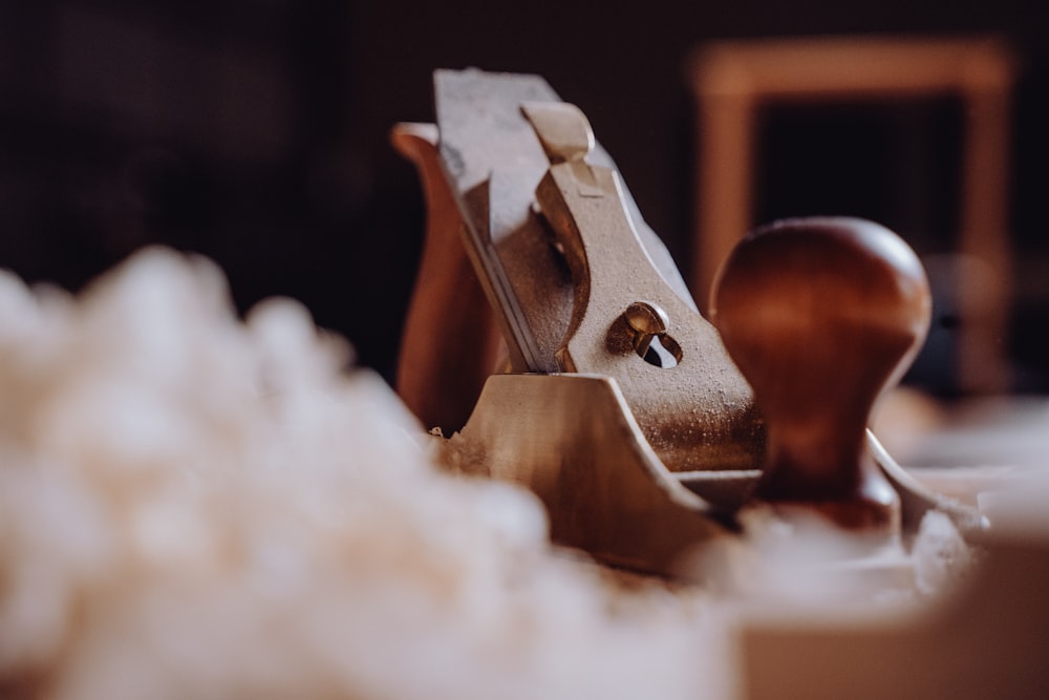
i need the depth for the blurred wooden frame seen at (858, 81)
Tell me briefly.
Somewhere near 171.8 cm.
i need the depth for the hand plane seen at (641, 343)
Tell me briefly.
Somewhere near 47.2 cm.
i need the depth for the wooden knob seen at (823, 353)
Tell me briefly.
Somewhere near 37.6 cm.
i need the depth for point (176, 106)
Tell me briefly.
Somewhere near 173.1 cm.
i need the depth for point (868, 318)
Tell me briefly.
Somewhere near 37.0 cm.
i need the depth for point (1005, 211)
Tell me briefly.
Somewhere near 174.8 cm.
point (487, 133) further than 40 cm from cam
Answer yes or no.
yes
